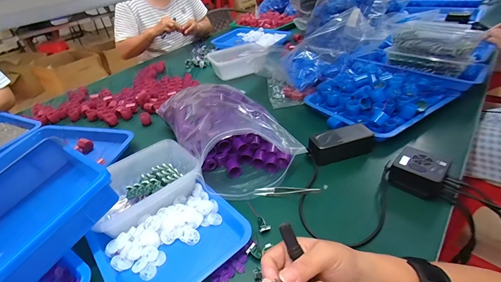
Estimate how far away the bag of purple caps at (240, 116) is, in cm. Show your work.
Edges: (180, 90), (278, 185)
Actual size ≈ 32.3 cm
Size in pixels = √((278 − 180)² + (185 − 90)²) = 136 px
Focal length ≈ 270 px
Depth = focal length × actual size / size in pixels = 270 × 32.3 / 136 = 64.1 cm
